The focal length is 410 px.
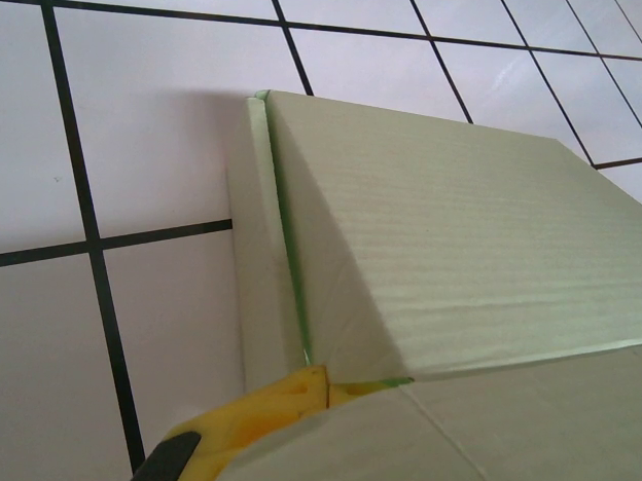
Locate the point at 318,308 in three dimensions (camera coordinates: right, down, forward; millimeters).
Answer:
(-1, 15, 91)

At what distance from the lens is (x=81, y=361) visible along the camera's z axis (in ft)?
0.38

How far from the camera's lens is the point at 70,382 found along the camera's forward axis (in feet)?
0.37

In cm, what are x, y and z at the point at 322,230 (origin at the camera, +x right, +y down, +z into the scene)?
(0.0, -0.2, 9.2)

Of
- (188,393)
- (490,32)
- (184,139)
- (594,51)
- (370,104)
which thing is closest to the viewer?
(188,393)

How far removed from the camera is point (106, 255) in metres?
0.13

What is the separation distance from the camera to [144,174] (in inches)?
5.64

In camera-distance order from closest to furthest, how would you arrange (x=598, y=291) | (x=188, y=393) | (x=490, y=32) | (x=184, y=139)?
(x=598, y=291)
(x=188, y=393)
(x=184, y=139)
(x=490, y=32)

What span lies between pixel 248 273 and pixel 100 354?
0.05 m

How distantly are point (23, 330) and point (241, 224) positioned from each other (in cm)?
6.9

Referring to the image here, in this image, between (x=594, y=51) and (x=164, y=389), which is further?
(x=594, y=51)

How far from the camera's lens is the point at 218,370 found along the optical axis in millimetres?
130

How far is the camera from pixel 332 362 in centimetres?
8.3

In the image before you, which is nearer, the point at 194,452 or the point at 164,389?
the point at 194,452

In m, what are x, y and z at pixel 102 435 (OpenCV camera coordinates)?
(-0.061, 0.054, 0.111)

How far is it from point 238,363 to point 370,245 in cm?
7.1

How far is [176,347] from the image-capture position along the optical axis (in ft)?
0.42

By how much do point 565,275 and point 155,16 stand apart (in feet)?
0.59

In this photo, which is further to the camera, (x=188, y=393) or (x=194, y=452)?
(x=188, y=393)

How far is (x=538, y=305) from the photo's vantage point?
0.09m

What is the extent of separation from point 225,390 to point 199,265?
4.2cm

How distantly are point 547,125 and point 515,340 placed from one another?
0.24 m

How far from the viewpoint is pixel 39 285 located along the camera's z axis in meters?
0.12
